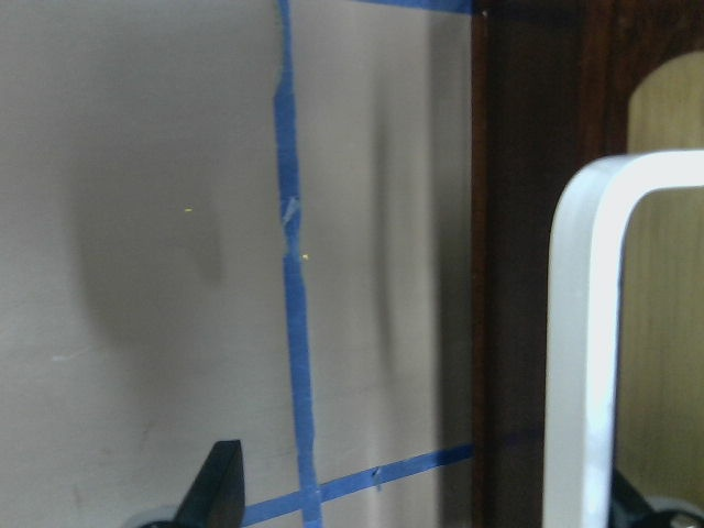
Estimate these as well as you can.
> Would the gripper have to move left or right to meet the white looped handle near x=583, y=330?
Right.
